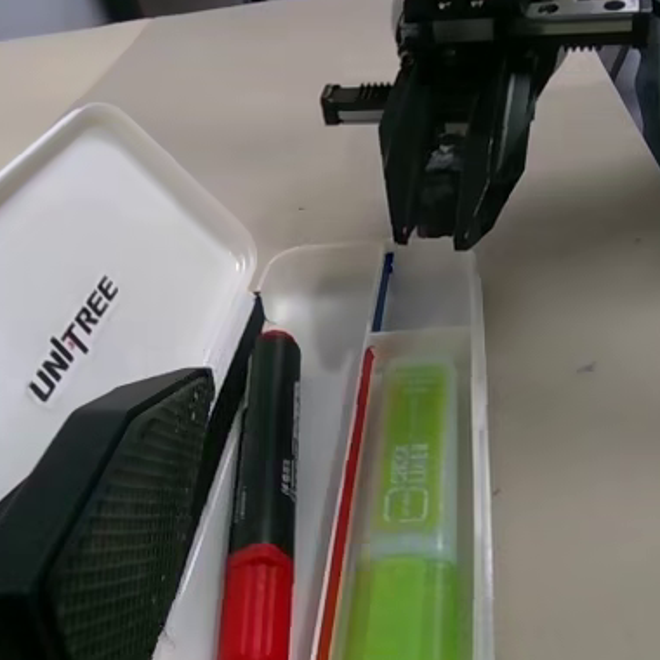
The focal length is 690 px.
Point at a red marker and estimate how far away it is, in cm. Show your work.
Location: (257, 542)
Edges: (232, 513), (295, 516)
Span in the image = √((295 - 232)² + (516 - 513)²) = 63 px
Physical span ≈ 1.8 cm
Distance from the camera = focal length · physical span / span in the image = 690 · 1.8 / 63 = 19.7 cm
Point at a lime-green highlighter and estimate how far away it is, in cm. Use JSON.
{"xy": [402, 561], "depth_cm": 18.2}
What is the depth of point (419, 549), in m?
0.18
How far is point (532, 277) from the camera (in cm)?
27.2
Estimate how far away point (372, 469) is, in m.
0.21
